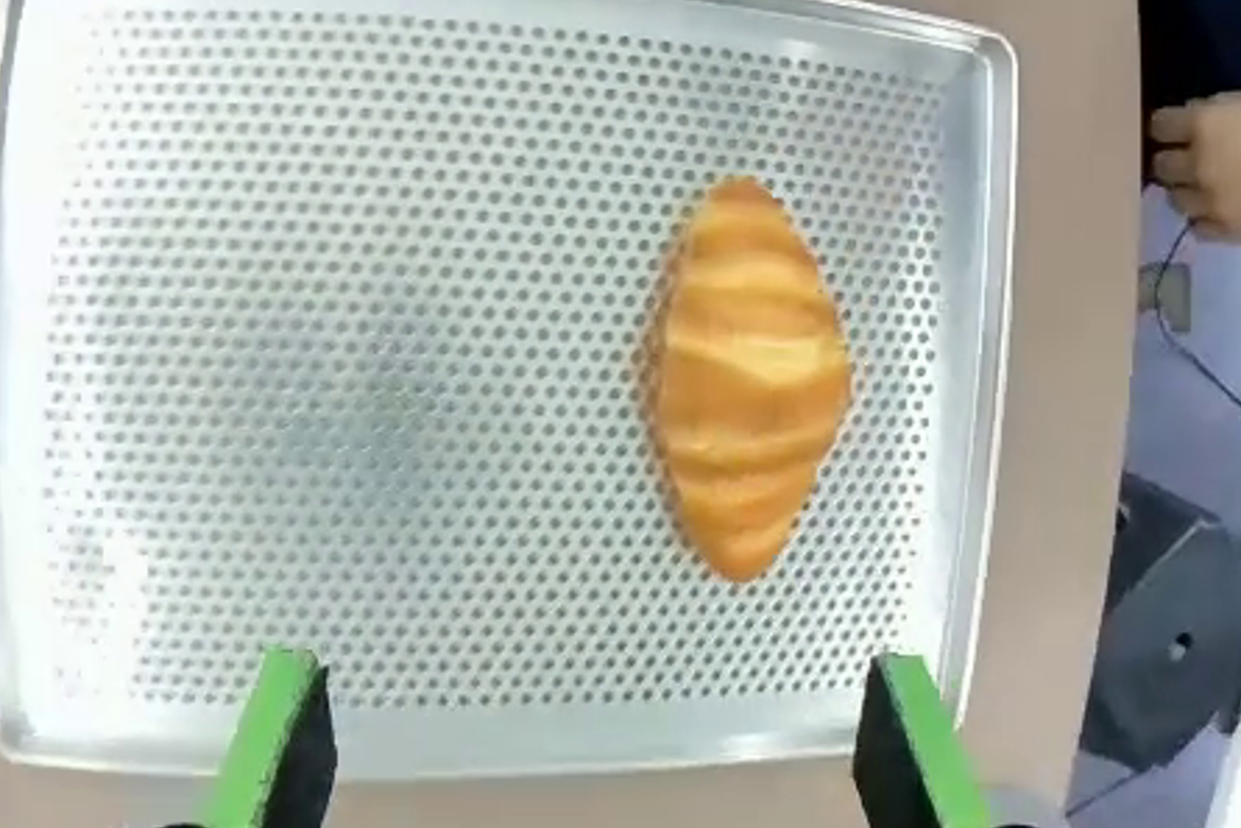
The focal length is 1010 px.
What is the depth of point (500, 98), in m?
0.356
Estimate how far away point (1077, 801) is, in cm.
153.2
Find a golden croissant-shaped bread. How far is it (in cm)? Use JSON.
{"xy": [751, 355], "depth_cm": 33.5}
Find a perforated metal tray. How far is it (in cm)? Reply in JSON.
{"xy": [330, 207], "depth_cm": 34.7}
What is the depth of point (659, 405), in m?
0.363
